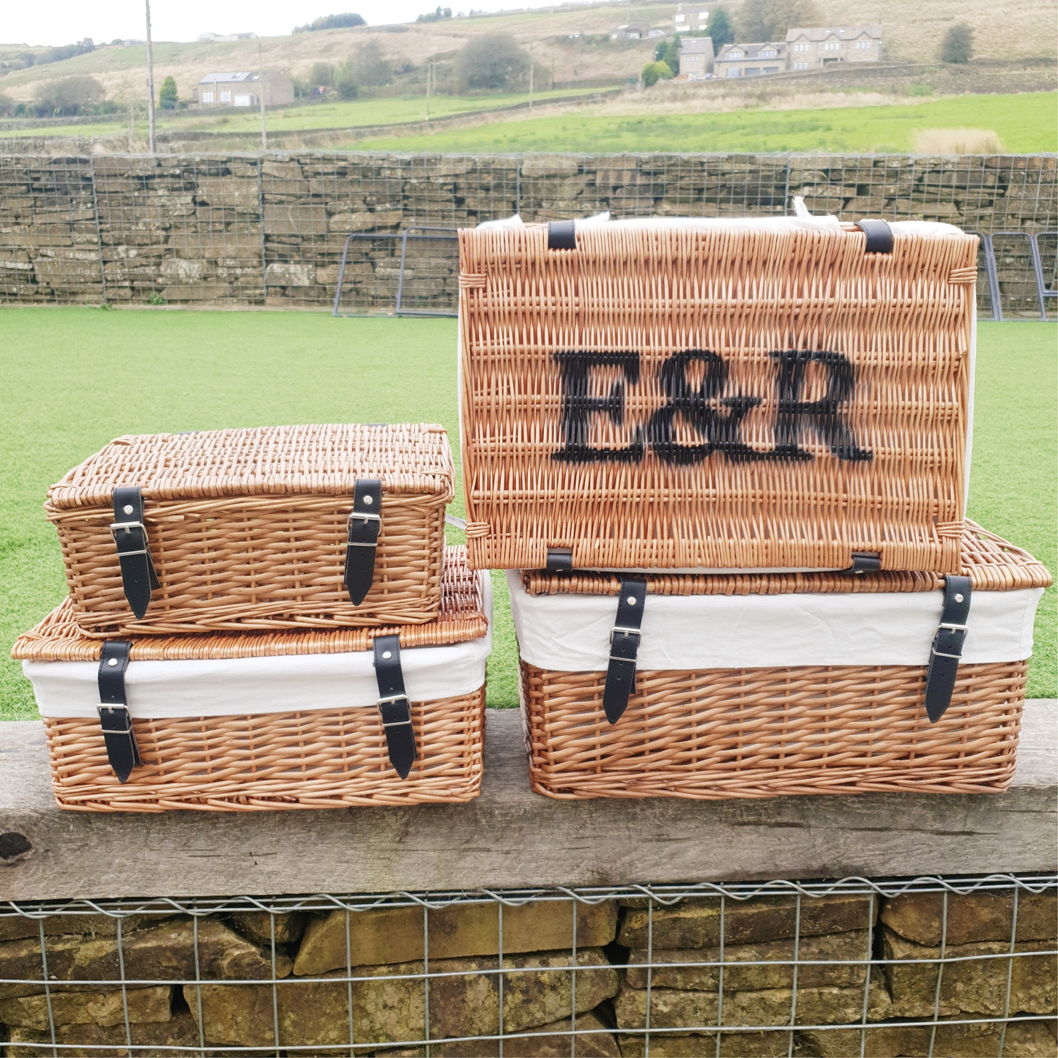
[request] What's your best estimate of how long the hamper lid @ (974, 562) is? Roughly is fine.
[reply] 0.4 metres or so.
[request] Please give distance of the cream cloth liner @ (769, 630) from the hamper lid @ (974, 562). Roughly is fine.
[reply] About 0.2 metres, straight-line.
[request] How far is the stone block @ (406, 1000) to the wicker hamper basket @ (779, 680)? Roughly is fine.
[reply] About 0.5 metres, straight-line.
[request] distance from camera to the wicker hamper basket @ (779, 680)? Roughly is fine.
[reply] Around 1.4 metres.
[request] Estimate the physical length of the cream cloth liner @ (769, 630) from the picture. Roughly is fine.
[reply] Somewhere around 0.4 metres.
